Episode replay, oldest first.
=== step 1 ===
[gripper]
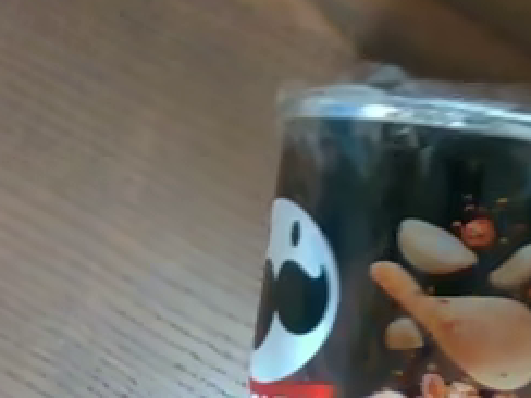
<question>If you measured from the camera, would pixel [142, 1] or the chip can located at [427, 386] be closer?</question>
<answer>chip can located at [427, 386]</answer>
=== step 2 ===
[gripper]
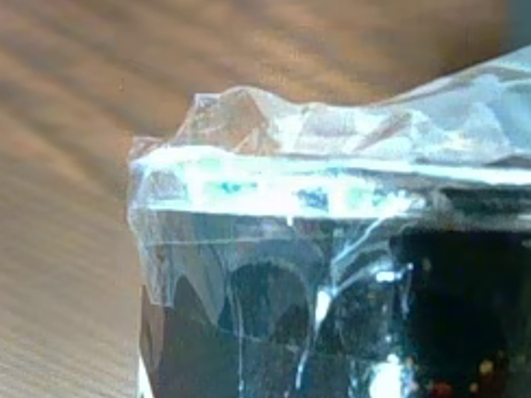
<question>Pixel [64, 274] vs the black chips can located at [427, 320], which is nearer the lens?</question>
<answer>black chips can located at [427, 320]</answer>
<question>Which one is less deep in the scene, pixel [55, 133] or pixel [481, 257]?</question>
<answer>pixel [481, 257]</answer>
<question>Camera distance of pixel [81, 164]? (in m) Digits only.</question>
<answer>0.235</answer>
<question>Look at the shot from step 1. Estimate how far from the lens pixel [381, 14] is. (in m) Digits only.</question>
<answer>0.180</answer>
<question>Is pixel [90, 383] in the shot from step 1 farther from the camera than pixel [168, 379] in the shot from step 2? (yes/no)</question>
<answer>Yes</answer>
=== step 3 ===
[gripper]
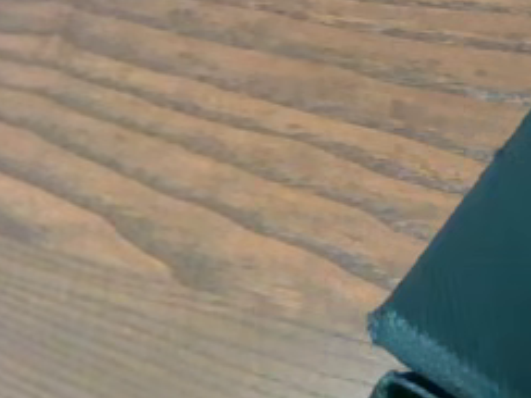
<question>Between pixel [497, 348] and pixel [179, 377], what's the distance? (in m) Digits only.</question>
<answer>0.139</answer>
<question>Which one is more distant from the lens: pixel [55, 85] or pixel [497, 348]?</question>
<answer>pixel [55, 85]</answer>
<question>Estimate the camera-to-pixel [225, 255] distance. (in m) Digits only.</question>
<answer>0.202</answer>
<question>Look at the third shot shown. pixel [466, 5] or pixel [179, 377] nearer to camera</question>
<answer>pixel [466, 5]</answer>
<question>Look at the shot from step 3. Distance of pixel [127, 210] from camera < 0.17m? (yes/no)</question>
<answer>No</answer>
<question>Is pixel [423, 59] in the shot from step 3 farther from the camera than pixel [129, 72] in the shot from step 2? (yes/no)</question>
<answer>No</answer>
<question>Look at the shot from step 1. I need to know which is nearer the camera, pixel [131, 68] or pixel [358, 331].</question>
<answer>pixel [358, 331]</answer>
